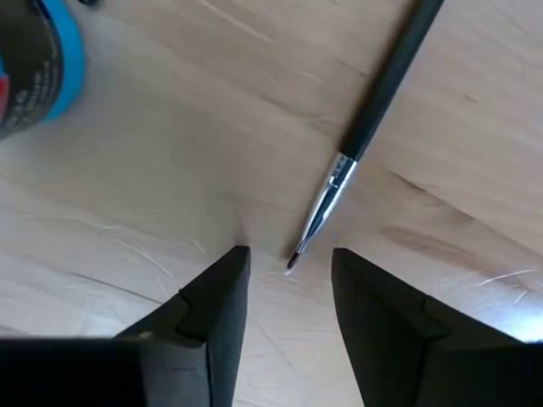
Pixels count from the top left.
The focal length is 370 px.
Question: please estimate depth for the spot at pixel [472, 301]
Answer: Around 12.7 centimetres

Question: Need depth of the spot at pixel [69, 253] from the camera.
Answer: Around 9.6 centimetres

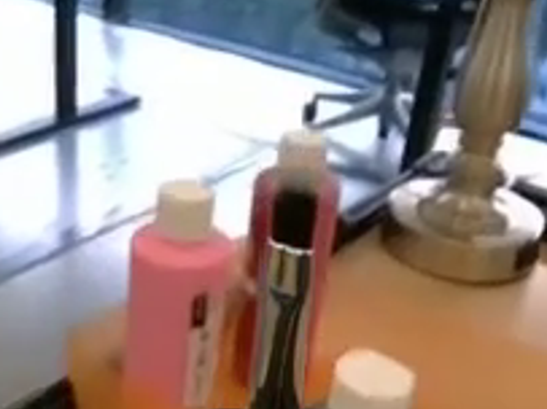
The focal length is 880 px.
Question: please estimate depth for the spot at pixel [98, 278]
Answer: Around 225.8 centimetres

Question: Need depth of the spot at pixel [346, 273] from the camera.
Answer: Around 69.8 centimetres

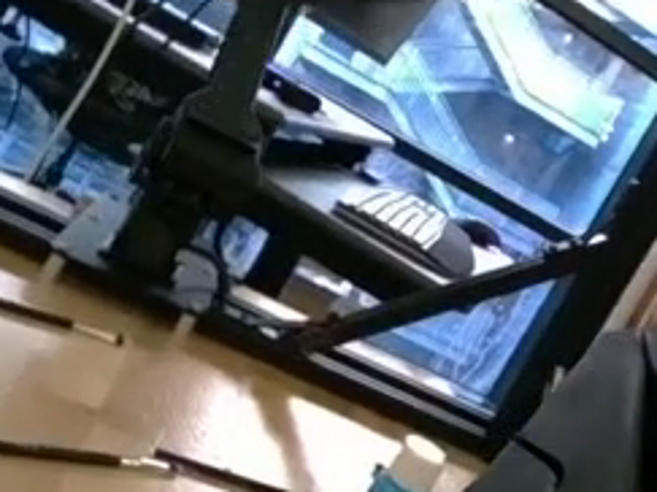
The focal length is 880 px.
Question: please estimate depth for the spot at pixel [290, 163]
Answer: Around 132.1 centimetres

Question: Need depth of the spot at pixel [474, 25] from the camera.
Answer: Around 342.0 centimetres

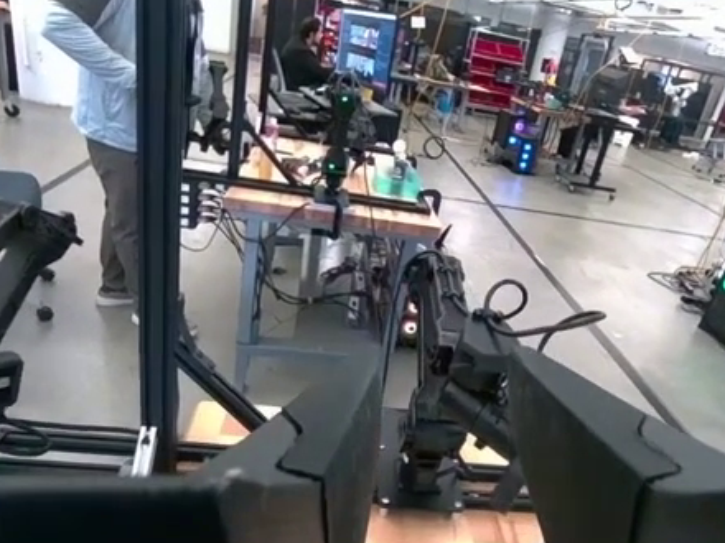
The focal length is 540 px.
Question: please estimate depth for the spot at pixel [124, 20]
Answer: Around 188.7 centimetres

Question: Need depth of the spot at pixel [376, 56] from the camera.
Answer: Around 303.5 centimetres

